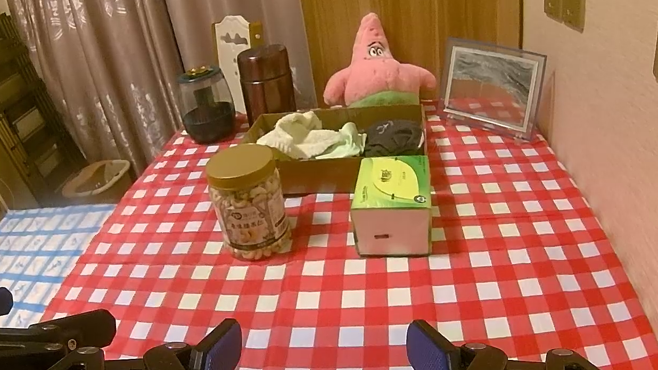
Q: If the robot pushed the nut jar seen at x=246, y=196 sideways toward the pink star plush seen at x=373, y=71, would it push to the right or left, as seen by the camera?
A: right
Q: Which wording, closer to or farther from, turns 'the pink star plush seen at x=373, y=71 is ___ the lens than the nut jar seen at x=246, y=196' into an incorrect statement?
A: closer to
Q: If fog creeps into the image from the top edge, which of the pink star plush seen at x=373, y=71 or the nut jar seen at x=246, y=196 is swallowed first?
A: the pink star plush
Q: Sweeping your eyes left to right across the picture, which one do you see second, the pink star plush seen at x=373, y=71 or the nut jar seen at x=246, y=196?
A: the pink star plush
